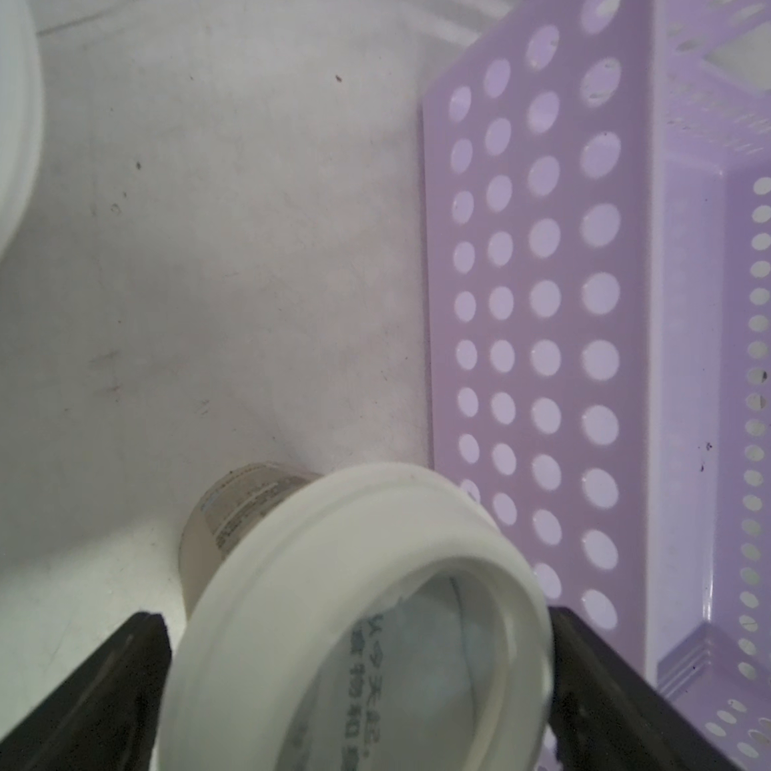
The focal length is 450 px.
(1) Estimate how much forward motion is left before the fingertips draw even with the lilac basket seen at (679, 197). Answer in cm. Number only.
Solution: 19.6
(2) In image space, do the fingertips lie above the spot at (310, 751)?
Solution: yes
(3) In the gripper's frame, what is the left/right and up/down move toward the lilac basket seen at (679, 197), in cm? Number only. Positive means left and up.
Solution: [-18.6, 5.7]
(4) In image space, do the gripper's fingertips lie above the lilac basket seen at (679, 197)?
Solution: no
